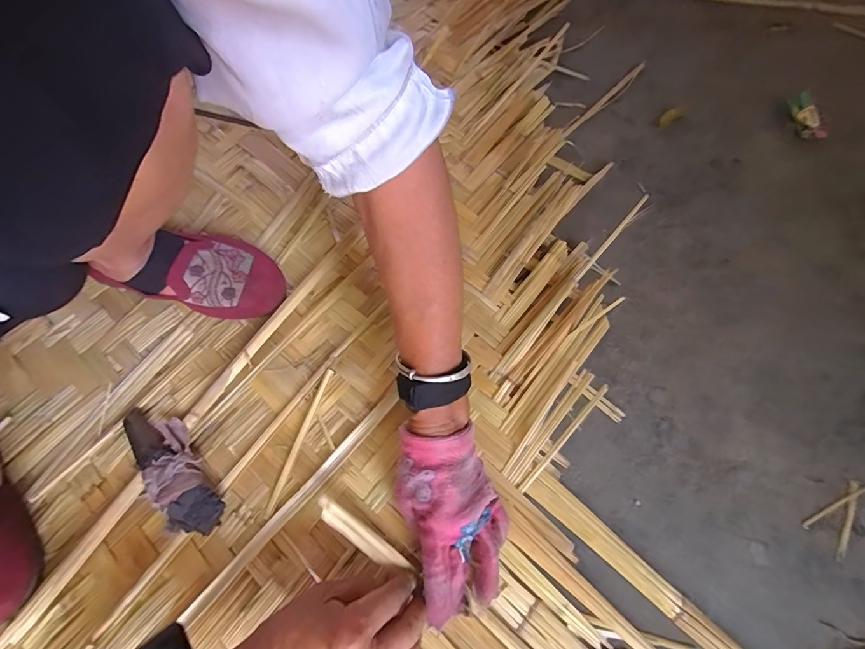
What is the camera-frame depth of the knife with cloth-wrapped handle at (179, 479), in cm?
37.3
